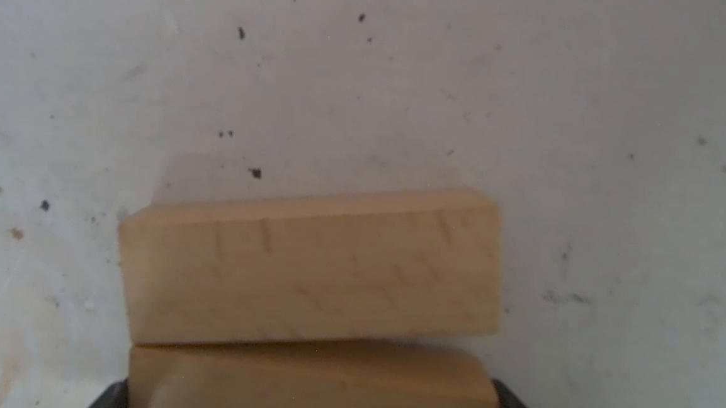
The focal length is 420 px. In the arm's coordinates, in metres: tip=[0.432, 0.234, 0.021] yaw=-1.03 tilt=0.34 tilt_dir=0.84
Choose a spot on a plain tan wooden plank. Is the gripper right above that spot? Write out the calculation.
Plain tan wooden plank: at (373, 265)
Spot straight below the gripper: (301, 404)
Error right in the picture ≈ 0.015 m
Error up in the picture ≈ 0.033 m
Picture right, in the arm's axes = (cos(yaw), sin(yaw)) = (cos(-1.03), sin(-1.03)) = (0.515, -0.857)
Picture up, in the arm's axes = (-sin(yaw), cos(yaw)) = (0.857, 0.515)
Move = error right × picture right + error up × picture up = 0.015 × (0.515, -0.857) + 0.033 × (0.857, 0.515) = (0.036, 0.004) m
New position = tip + move = (0.432, 0.234) + (0.036, 0.004) = (0.468, 0.238) m
Distance to move = √(0.036² + 0.004²) = 0.036 m
Lined up (within 0.02 m)? 0.036 ≥ 0.02, so no
